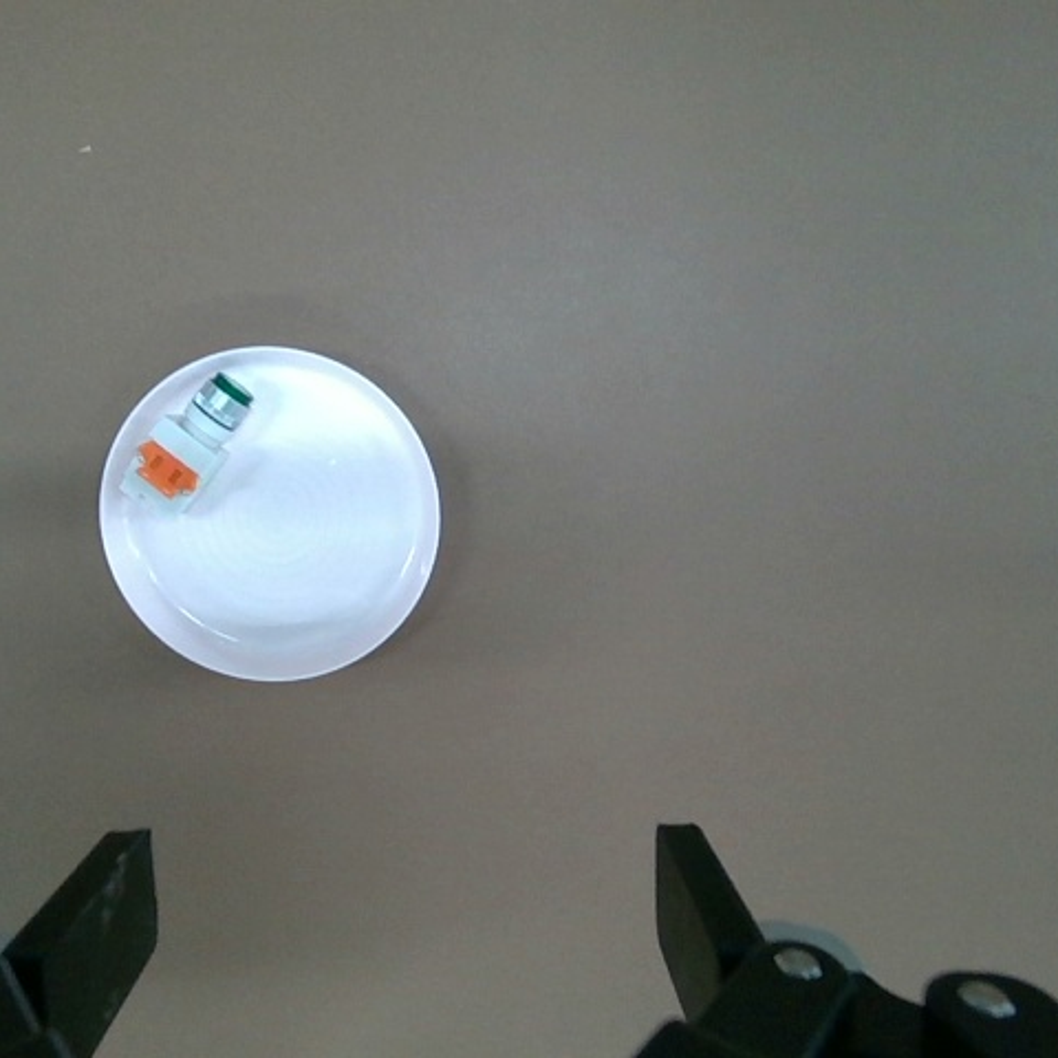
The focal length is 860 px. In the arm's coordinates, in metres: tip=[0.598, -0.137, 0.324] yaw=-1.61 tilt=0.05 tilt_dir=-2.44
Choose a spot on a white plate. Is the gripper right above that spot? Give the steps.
White plate: at (296, 563)
Where the gripper would land: (416, 553)
Gap right in the image ≈ -0.068 m
Gap up in the image ≈ -0.006 m
Image right, in the arm's axes = (cos(yaw), sin(yaw)) = (cos(-1.61), sin(-1.61)) = (-0.039, -0.999)
Image up, in the arm's axes = (-sin(yaw), cos(yaw)) = (0.999, -0.039)
Move = gap right × image right + gap up × image up = -0.068 × (-0.039, -0.999) + (-0.006) × (0.999, -0.039) = (-0.003, 0.068) m
New position = tip + move = (0.598, -0.137) + (-0.003, 0.068) = (0.595, -0.069) m
Distance to move = √((-0.003)² + 0.068²) = 0.068 m
Lined up (within 0.02 m)? 0.068 ≥ 0.02, so no
